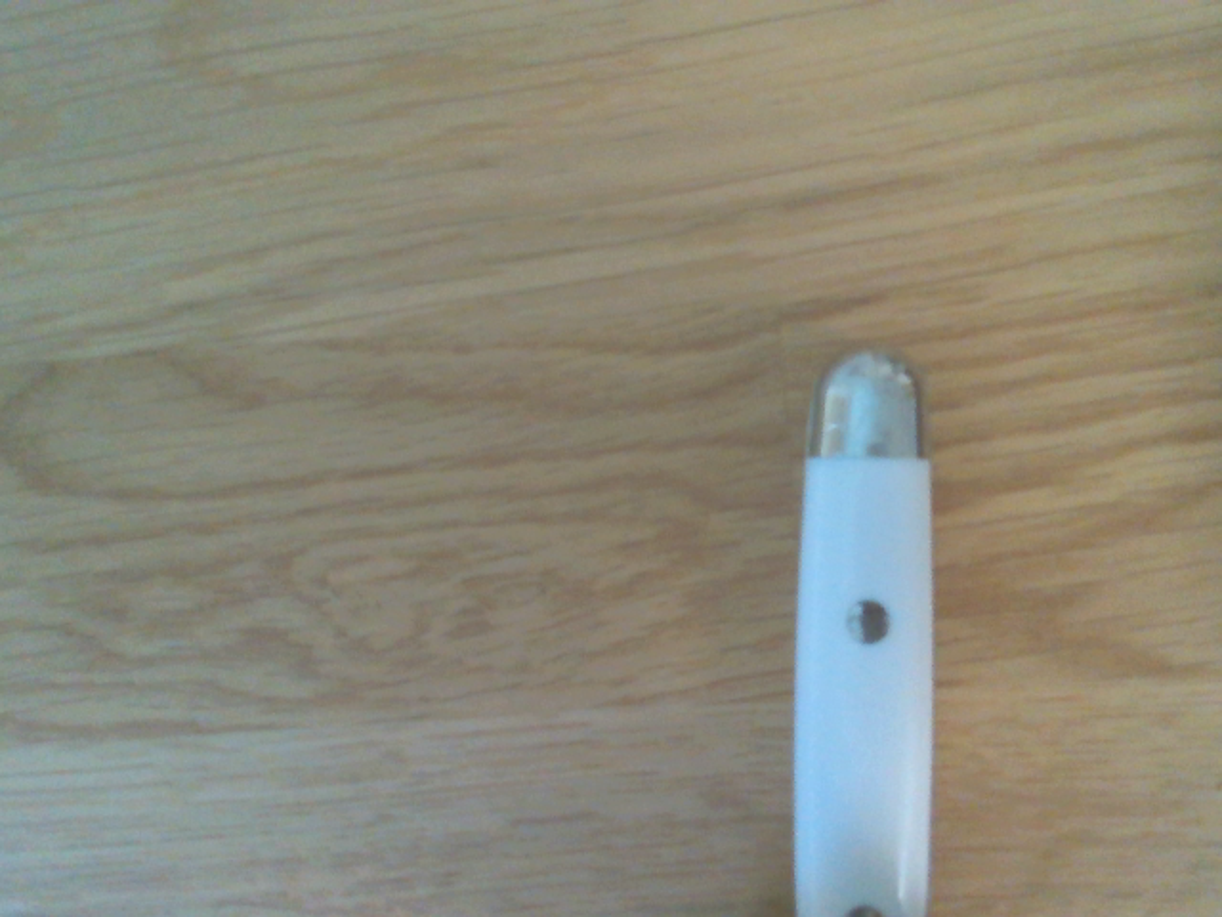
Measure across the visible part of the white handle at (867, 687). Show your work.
Actual size ≈ 1.4 cm
Edge pixels: (797, 687), (930, 687)
Size in pixels = 930 − 797 = 133 px
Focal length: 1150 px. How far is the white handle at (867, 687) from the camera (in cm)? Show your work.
Depth = focal length × actual size ÷ size in pixels = 1150 × 1.4 ÷ 133 = 12.1 cm
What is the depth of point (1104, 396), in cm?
14.4
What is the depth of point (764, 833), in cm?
14.4
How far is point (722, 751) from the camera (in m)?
0.145
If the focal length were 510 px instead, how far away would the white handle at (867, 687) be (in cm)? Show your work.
Depth = focal length × actual size ÷ size in pixels = 510 × 1.4 ÷ 133 = 5.4 cm
